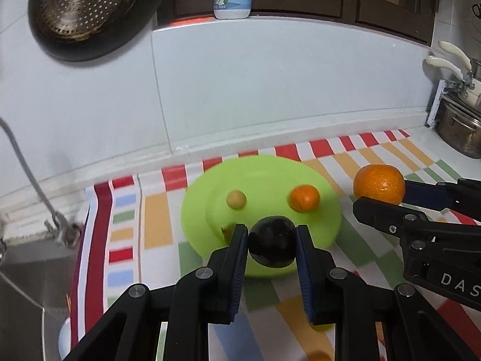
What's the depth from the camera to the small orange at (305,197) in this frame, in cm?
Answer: Depth: 29.5 cm.
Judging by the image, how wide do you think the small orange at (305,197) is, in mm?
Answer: 44 mm, roughly.
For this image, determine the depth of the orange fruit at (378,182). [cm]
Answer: The depth is 14.2 cm.
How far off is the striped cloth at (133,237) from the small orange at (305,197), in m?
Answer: The distance is about 0.249 m.
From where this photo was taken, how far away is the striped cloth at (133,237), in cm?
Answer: It's 26.9 cm away.
